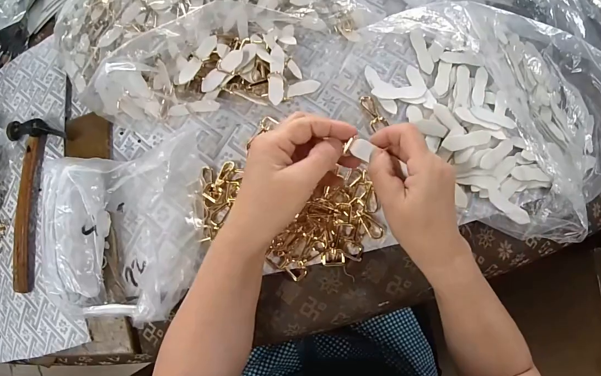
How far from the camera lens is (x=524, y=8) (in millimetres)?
366

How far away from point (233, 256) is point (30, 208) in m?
0.329

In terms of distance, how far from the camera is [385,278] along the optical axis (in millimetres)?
341

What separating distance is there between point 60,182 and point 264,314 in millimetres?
271

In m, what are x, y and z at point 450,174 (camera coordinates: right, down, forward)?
(0.124, -0.011, 0.262)

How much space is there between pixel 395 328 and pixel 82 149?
20.41 inches

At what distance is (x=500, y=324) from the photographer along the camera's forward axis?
275 millimetres

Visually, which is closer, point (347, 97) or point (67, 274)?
point (67, 274)

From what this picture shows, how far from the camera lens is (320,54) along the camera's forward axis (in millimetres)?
401

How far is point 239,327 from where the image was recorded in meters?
0.289

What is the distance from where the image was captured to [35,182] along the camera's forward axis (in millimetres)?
361

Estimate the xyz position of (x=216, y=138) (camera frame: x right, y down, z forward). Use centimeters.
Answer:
(-9.8, -5.7, 38.0)

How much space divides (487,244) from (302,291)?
0.217 metres

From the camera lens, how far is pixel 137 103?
37.6 centimetres

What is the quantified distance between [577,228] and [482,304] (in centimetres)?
14.9

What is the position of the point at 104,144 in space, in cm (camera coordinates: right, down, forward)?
(-25.1, -5.3, 37.8)

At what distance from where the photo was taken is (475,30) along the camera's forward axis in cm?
38.1

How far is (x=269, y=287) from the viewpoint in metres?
0.345

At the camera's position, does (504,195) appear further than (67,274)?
Yes

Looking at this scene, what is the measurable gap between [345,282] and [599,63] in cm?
41.5
